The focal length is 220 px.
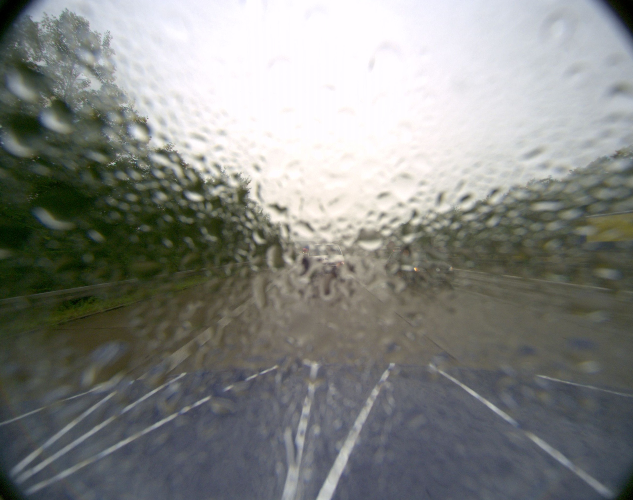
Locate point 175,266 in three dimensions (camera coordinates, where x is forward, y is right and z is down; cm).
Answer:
(1519, -973, 95)

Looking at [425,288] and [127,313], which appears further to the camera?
[425,288]

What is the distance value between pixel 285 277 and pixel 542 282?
42.1 ft

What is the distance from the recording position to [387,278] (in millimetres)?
12196

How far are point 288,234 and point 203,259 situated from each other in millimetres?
58437

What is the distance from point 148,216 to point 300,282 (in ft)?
40.7

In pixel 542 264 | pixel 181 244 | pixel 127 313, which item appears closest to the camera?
pixel 127 313

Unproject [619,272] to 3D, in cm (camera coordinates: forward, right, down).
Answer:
(783, 1064, 69)

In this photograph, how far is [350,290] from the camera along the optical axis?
8969 millimetres

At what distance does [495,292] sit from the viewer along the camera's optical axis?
8047 mm

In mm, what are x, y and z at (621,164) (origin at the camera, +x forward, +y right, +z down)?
(28563, 39055, -11248)

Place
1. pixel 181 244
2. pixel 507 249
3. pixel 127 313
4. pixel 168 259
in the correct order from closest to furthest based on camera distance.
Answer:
pixel 127 313
pixel 168 259
pixel 181 244
pixel 507 249

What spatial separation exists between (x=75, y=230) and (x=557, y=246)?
167ft

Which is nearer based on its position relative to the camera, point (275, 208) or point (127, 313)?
point (127, 313)

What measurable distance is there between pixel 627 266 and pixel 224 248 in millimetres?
26599

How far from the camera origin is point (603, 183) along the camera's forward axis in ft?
98.3

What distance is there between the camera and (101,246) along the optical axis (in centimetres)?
1154

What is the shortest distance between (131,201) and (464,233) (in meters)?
64.3

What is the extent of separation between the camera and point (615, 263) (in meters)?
8.10

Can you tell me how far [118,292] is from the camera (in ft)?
23.7

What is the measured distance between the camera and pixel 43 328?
16.6 ft

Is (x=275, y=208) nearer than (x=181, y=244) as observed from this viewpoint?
No

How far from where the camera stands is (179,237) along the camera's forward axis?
17175 millimetres
